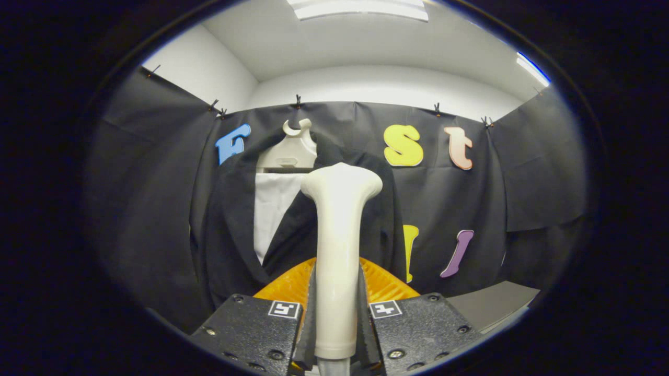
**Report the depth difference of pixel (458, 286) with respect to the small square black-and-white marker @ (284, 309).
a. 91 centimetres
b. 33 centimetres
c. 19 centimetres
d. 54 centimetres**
d

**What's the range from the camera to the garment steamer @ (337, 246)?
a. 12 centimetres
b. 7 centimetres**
a

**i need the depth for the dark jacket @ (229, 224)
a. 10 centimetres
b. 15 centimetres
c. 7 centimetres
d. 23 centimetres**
d

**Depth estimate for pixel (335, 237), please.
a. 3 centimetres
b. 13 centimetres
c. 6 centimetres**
b

